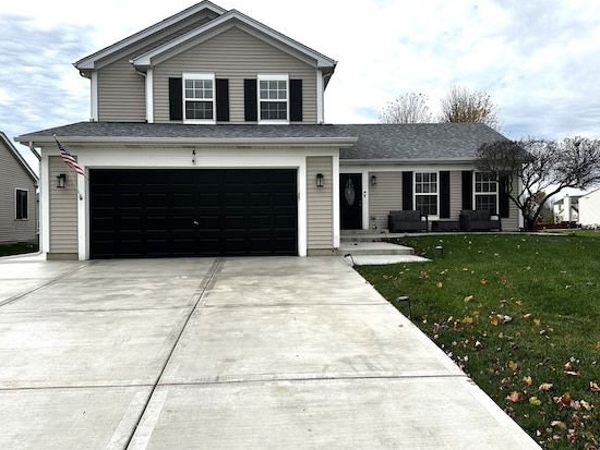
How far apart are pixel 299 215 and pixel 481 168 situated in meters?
7.99

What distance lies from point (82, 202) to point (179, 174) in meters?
2.44

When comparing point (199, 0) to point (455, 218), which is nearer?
point (199, 0)

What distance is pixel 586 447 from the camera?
250 cm

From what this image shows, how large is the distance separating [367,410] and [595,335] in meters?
2.85

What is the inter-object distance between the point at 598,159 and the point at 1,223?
2505 cm

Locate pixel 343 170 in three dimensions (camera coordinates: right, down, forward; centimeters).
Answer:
(151, -193, 1508)

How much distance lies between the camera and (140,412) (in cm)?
288

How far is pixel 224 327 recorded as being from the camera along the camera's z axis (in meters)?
4.75

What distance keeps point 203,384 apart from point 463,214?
13.9 metres

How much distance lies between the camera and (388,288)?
6.68m

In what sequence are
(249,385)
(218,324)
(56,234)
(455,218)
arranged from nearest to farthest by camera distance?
(249,385) → (218,324) → (56,234) → (455,218)

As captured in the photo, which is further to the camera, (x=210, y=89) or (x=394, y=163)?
(x=394, y=163)

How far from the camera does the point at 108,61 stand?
12.2 metres

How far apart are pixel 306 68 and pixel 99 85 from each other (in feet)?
19.8

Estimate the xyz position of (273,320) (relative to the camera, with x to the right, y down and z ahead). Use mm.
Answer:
(-315, 1120, 4997)

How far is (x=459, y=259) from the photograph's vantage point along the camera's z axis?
904 centimetres

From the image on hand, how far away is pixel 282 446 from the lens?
2505mm

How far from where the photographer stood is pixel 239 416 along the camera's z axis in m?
2.84

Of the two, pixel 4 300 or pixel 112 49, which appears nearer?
pixel 4 300

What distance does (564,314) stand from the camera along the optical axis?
5.09 metres

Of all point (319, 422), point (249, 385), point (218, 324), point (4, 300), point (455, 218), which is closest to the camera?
point (319, 422)

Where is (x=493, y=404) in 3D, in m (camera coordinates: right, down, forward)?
(1.34, 1.25, 3.03)
